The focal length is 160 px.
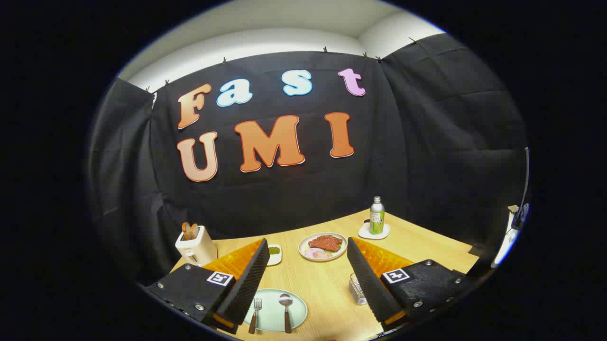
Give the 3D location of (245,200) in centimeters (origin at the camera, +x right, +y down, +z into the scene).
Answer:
(-34.9, 15.4, 82.7)

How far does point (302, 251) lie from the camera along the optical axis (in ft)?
1.826

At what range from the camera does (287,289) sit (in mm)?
355

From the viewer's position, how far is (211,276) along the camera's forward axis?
5.9 centimetres

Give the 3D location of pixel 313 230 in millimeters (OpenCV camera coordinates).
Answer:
(35, 314, 743)

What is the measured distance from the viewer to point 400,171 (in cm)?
98.6

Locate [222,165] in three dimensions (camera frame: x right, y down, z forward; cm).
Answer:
(-47.6, -7.4, 78.8)

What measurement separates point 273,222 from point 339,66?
1.367 metres

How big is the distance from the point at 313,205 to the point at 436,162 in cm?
86.5

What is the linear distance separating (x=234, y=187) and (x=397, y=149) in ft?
3.635

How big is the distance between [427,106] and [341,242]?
3.451 feet

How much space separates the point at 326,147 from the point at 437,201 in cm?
86.6

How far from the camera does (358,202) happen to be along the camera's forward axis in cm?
97.6

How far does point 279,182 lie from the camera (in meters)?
0.861

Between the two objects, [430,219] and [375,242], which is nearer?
[375,242]

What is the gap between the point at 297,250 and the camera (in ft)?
1.918

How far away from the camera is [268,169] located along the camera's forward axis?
33.20 inches

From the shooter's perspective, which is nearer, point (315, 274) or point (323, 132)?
point (315, 274)

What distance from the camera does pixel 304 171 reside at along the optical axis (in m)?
0.886

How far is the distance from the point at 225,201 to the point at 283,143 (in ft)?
1.699

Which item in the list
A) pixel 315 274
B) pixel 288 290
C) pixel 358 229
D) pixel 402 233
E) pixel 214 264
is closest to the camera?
pixel 214 264

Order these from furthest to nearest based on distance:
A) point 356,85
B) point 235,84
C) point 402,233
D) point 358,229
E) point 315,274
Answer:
point 356,85, point 235,84, point 358,229, point 402,233, point 315,274

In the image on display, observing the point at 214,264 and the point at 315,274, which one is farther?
the point at 315,274
